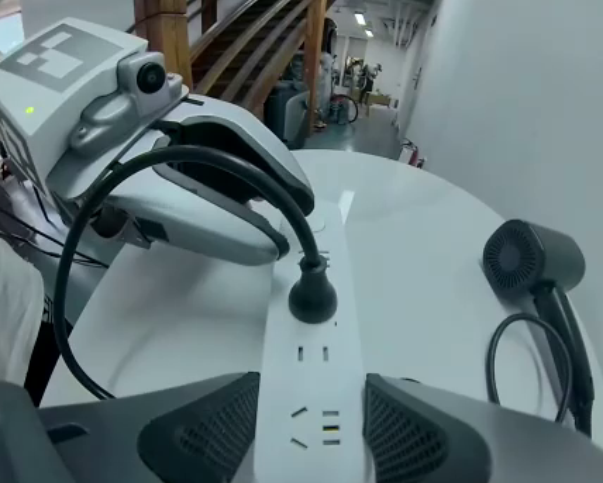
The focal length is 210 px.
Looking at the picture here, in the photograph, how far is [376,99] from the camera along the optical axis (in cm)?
405.4

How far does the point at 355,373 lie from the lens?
3.52 inches

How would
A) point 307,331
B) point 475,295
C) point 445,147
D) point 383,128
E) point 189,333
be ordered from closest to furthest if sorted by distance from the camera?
point 307,331
point 189,333
point 475,295
point 445,147
point 383,128

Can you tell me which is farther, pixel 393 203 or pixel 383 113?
pixel 383 113

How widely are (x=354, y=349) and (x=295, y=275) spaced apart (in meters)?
0.054

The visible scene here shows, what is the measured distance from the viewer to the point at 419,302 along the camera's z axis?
16.3 centimetres

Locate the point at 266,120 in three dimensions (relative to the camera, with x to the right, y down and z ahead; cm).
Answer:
(-32.0, -110.8, 184.7)

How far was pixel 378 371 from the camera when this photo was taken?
0.124m

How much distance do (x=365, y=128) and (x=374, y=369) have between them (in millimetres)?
3608

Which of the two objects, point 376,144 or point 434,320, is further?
point 376,144

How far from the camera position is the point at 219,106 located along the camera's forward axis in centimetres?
13.2

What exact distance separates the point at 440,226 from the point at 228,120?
0.830 feet

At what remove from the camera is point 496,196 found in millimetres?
467

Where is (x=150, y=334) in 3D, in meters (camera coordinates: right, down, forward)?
(-0.115, 0.066, 0.133)

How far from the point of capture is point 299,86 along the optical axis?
71.32 inches

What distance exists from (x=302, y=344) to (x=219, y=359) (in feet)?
0.218

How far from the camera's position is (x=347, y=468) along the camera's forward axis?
58 millimetres

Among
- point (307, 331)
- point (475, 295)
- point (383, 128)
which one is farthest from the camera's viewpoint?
point (383, 128)

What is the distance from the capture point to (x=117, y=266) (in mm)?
176

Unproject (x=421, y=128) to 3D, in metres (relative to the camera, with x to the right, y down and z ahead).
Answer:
(0.960, -0.953, 1.521)

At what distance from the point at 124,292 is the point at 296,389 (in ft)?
0.567

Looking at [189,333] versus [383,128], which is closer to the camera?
[189,333]

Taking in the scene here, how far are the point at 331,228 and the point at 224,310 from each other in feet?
0.327
